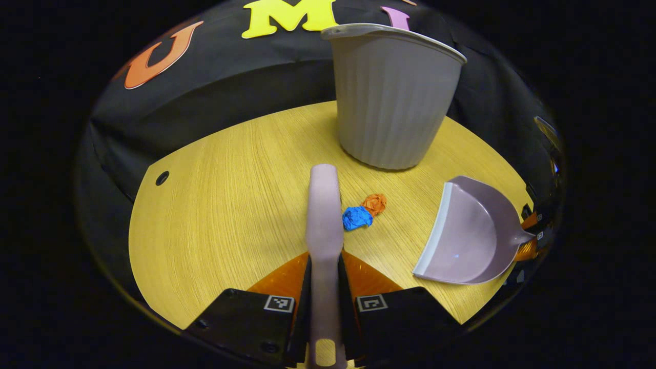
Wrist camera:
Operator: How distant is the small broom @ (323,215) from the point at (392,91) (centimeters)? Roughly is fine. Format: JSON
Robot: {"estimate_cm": 16}
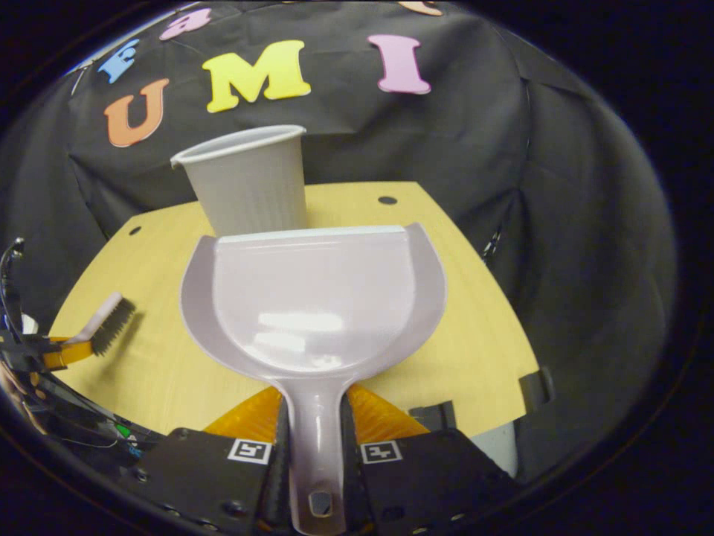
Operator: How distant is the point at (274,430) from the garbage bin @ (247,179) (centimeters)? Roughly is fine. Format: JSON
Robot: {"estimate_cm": 31}
